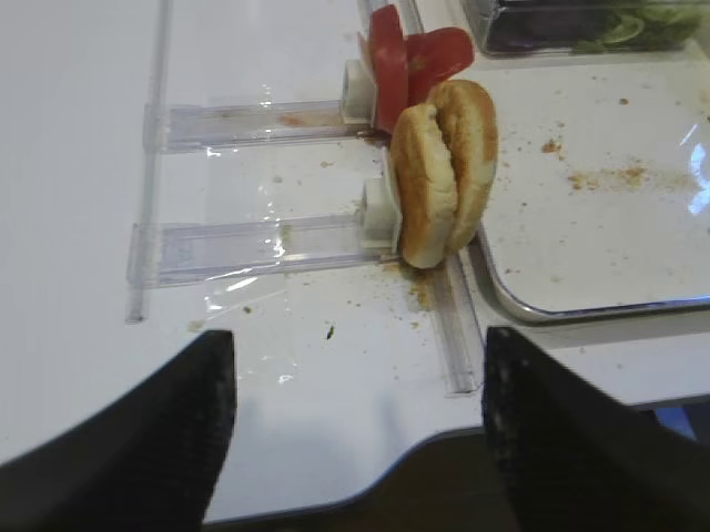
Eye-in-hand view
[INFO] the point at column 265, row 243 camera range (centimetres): 32.8
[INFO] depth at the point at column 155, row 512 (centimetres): 7.7
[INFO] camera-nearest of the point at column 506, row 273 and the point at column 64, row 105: point at column 506, row 273
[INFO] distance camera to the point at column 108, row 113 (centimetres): 38.1
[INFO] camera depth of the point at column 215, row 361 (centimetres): 10.4
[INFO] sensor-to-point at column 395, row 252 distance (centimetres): 32.1
